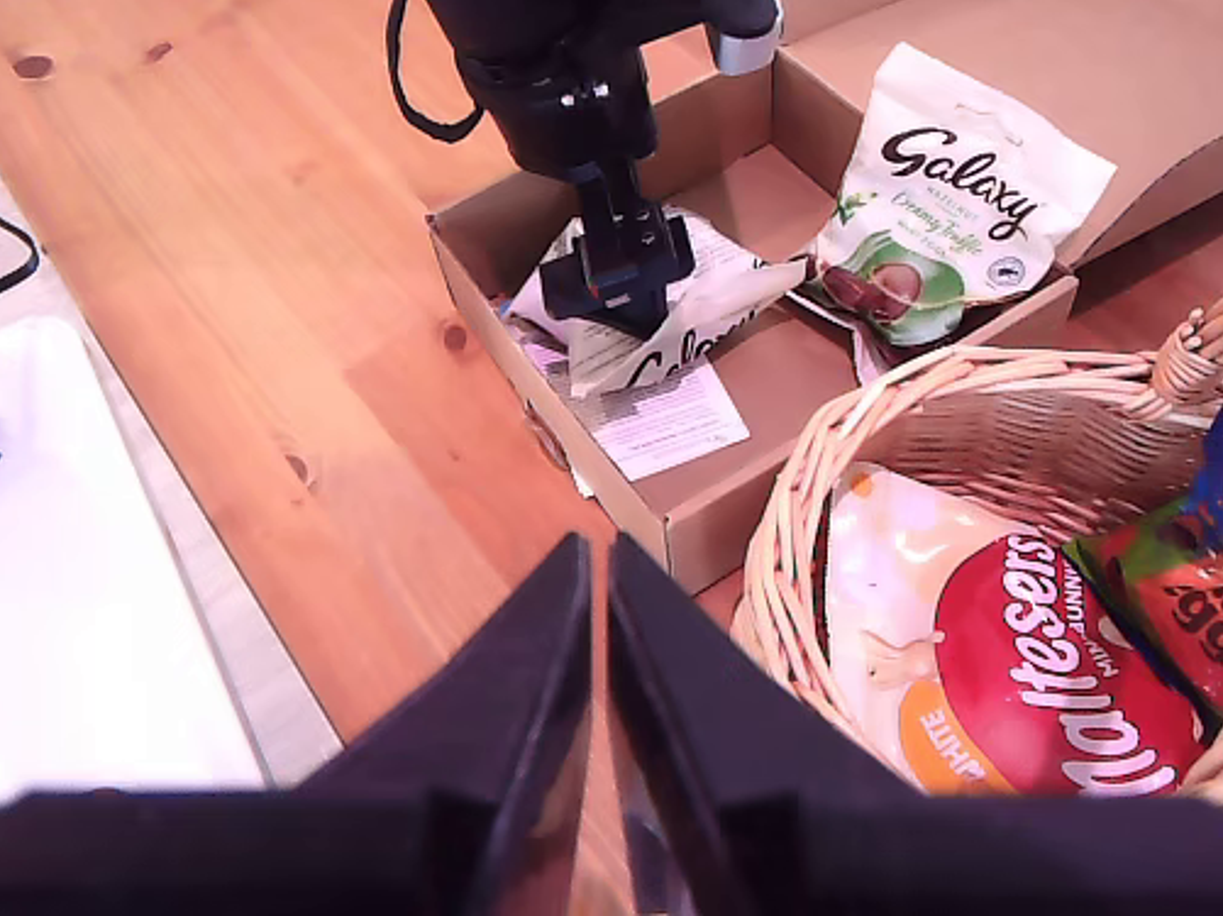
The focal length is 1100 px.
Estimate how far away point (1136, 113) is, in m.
0.514
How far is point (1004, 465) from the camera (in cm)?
40.1
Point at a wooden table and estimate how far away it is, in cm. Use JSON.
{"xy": [176, 138], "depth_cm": 67.3}
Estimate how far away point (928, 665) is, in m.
0.371
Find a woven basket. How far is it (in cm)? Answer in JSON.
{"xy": [838, 453], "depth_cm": 34.9}
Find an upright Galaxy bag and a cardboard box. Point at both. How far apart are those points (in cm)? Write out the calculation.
Upright Galaxy bag: at (948, 211), depth ≈ 47.7 cm
Cardboard box: at (692, 521), depth ≈ 40.0 cm
Gap across the image ≈ 16.9 cm
Depth gap = 47.7 − 40.0 = 7.7 cm
Distance = √(gap across the image² + depth gap²) = √(16.9² + 7.7²) = 18.6 cm
